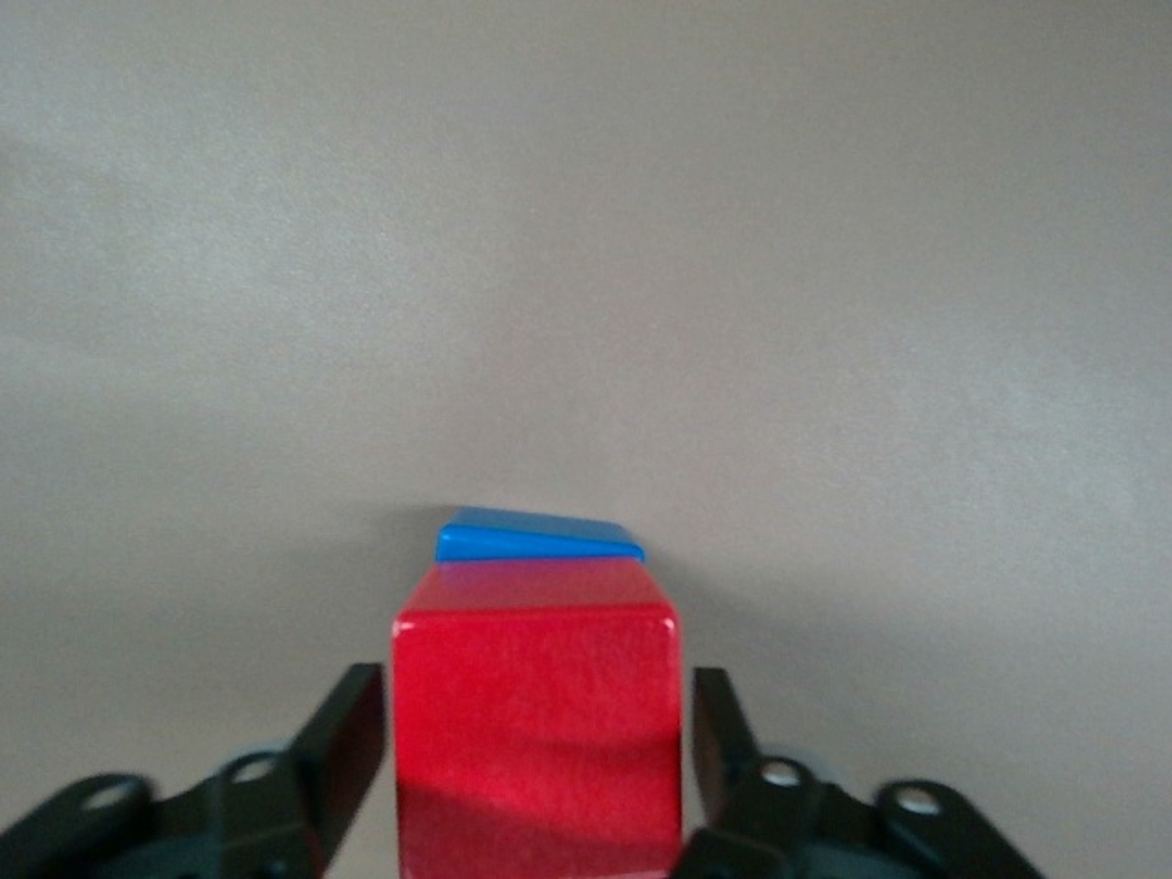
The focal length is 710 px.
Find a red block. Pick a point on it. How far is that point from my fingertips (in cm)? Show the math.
Where the fingertips would meet: at (543, 700), depth: about 16.4 cm
Red block: at (535, 704), depth: about 12.2 cm
Ahead = object depth - fingertip depth = 12.2 - 16.4 = -4.2 cm
Right of the fingertips: about 0.1 cm
Down from the fingertips: about -1.4 cm
Straight-line distance = sqrt(ahead^2 + right^2 + down^2) = sqrt((-4.2)^2 + 0.1^2 + (-1.4)^2) = 4.4 cm
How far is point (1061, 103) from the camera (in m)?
0.226
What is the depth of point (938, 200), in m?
0.223
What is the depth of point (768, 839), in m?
0.095
